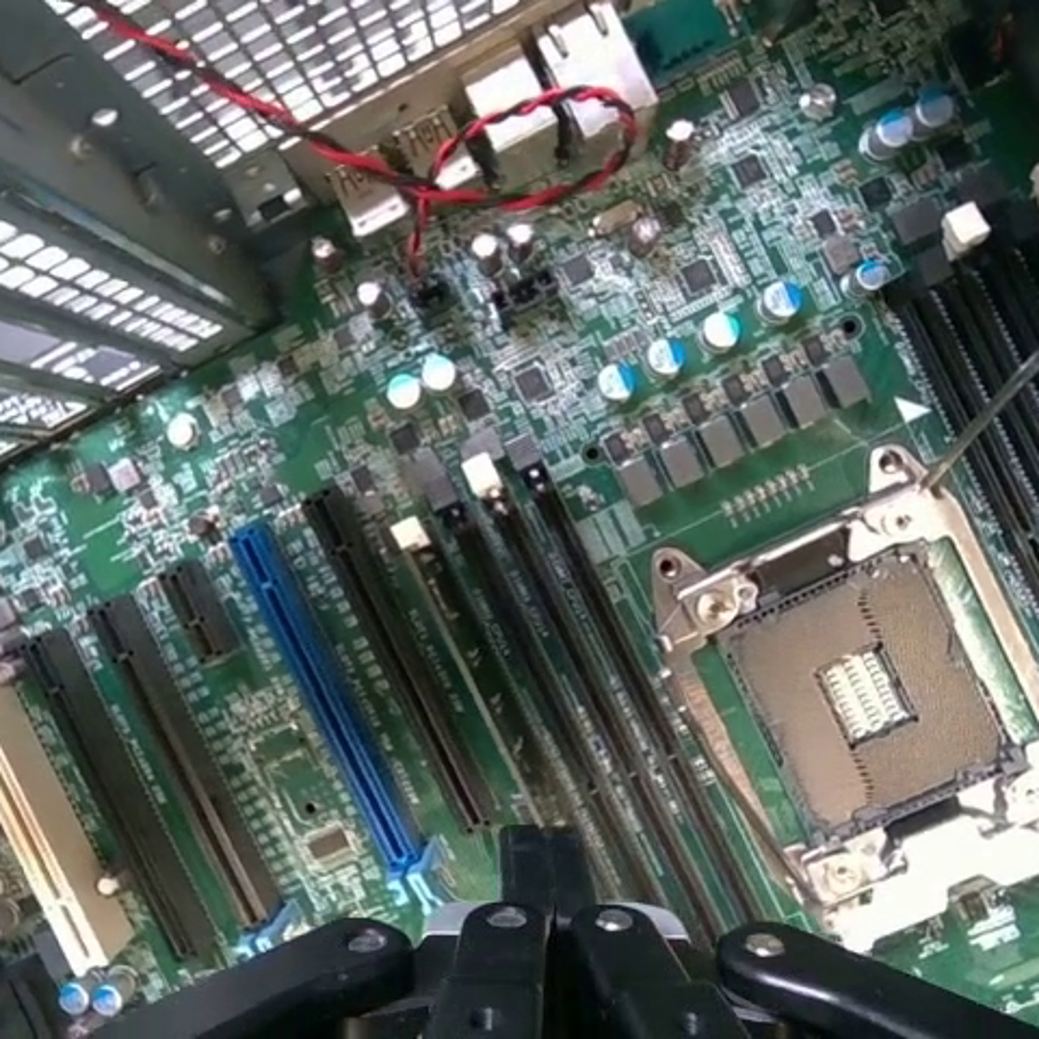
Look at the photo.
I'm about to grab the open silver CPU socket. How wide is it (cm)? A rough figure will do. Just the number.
8
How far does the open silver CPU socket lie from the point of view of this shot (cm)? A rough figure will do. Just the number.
20
